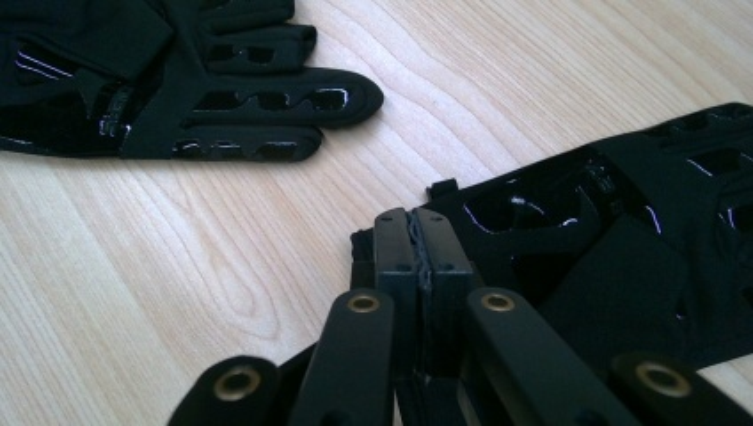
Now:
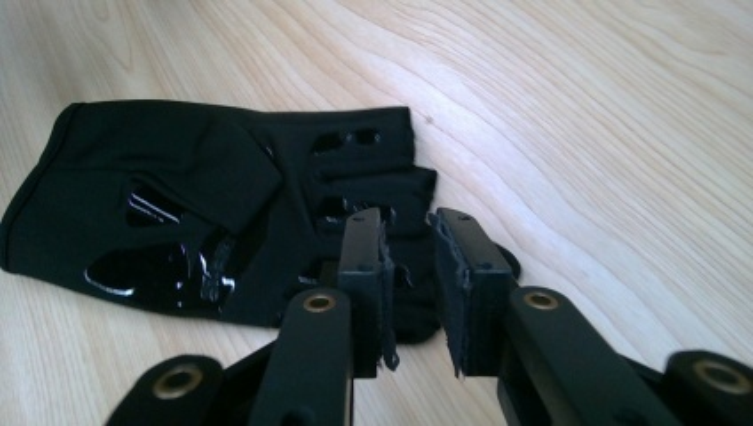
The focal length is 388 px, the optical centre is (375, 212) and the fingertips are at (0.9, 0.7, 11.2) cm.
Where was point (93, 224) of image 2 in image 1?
out of view
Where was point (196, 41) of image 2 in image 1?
out of view
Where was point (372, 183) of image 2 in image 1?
[257, 33]
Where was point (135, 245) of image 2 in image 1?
[29, 99]
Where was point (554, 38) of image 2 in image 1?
out of view
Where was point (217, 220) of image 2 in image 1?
[113, 72]
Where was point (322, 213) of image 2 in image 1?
[212, 58]
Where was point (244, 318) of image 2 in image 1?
[145, 153]
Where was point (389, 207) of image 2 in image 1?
[273, 50]
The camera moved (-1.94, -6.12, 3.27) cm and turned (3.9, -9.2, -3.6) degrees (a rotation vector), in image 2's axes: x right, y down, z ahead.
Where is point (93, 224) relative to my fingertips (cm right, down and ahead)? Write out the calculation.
In image 1: out of view, so can't triangulate
Depth by eye ≈ 16.7 cm
Right of the camera ≈ -12.3 cm
Down from the camera ≈ 0.5 cm
From the fingertips = (right, down, depth) - fingertips = (-12.3, 0.5, 16.7) - (0.9, 0.7, 11.2) = (-13.2, -0.2, 5.5) cm
Between the fingers? no
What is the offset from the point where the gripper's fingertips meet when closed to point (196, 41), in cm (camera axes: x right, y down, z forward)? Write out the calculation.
In image 1: out of view, so can't triangulate
Depth by eye ≈ 21.8 cm
Right of the camera ≈ -10.2 cm
Down from the camera ≈ -9.7 cm
From the fingertips = (right, down, depth) - fingertips = (-10.2, -9.7, 21.8) - (0.9, 0.7, 11.2) = (-11.1, -10.4, 10.6) cm
Between the fingers? no
